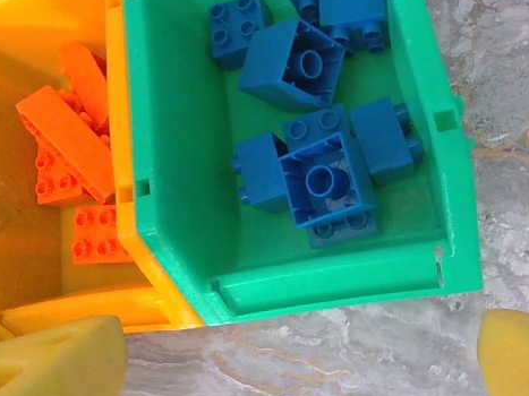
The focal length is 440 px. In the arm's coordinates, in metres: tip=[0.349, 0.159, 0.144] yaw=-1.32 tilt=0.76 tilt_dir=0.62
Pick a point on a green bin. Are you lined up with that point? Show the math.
Green bin: at (177, 121)
Spot straight below the gripper: (372, 308)
Offset right in the image ≈ -0.078 m
Offset up in the image ≈ 0.081 m
Image right, in the arm's axes = (cos(yaw), sin(yaw)) = (cos(-1.32), sin(-1.32)) = (0.248, -0.969)
Image up, in the arm's axes = (-sin(yaw), cos(yaw)) = (0.969, 0.248)
Move = offset right × image right + offset up × image up = -0.078 × (0.248, -0.969) + 0.081 × (0.969, 0.248) = (0.059, 0.096) m
Goal = tip + move = (0.349, 0.159) + (0.059, 0.096) = (0.408, 0.255) m
Distance to move = √(0.059² + 0.096²) = 0.113 m
Lined up (within 0.02 m)? 0.113 ≥ 0.02, so no
